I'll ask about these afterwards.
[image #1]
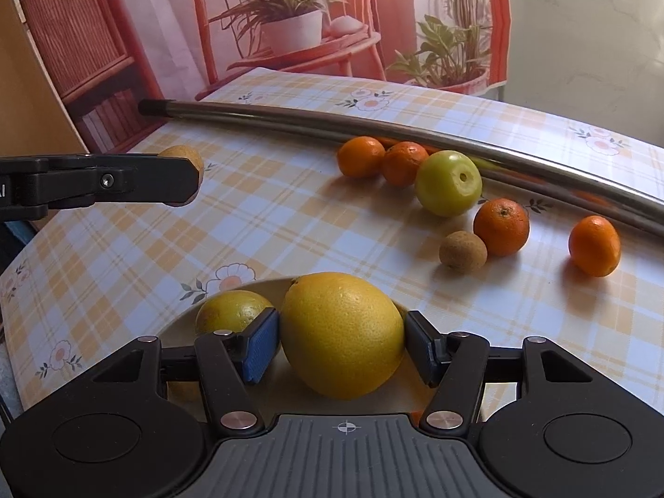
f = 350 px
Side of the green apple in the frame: right.
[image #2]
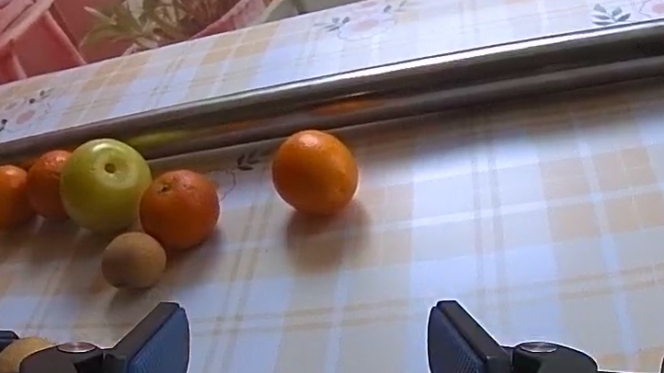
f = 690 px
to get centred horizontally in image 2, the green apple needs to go right.
